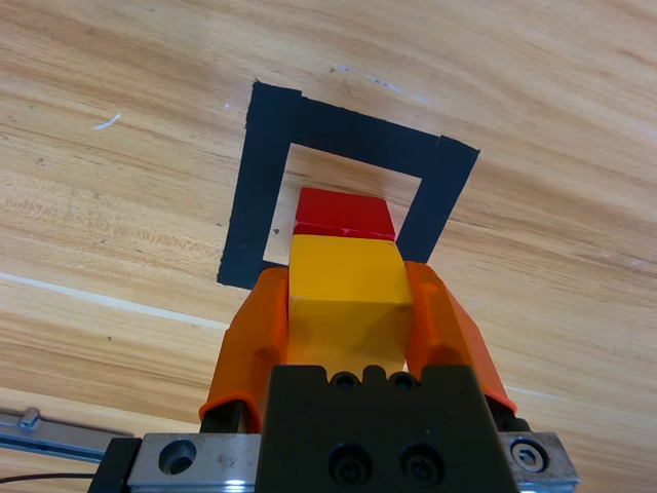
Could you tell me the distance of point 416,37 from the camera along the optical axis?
0.158 meters

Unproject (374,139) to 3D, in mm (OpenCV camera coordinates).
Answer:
(20, -51, 177)

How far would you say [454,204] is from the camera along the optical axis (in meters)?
0.192

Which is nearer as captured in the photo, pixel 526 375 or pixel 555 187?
pixel 555 187

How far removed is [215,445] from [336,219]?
99 mm

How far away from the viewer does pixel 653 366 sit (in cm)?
24.4

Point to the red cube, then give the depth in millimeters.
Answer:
(344, 215), 163 millimeters

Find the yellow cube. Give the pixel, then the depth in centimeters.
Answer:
(348, 298), 12.2 centimeters

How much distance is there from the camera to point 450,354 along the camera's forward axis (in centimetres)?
10.1

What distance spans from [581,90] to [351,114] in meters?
0.097

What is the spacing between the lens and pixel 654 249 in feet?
0.668

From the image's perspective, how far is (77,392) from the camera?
0.840ft

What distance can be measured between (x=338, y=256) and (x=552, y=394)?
20.5cm

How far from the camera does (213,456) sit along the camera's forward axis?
76 mm

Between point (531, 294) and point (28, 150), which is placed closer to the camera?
point (28, 150)

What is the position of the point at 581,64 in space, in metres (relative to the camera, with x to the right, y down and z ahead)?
(0.103, -0.078, 0.162)

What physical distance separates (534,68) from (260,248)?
0.477 ft

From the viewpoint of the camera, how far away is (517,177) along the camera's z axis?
0.608 ft

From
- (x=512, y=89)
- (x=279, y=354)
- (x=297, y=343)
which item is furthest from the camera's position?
(x=512, y=89)
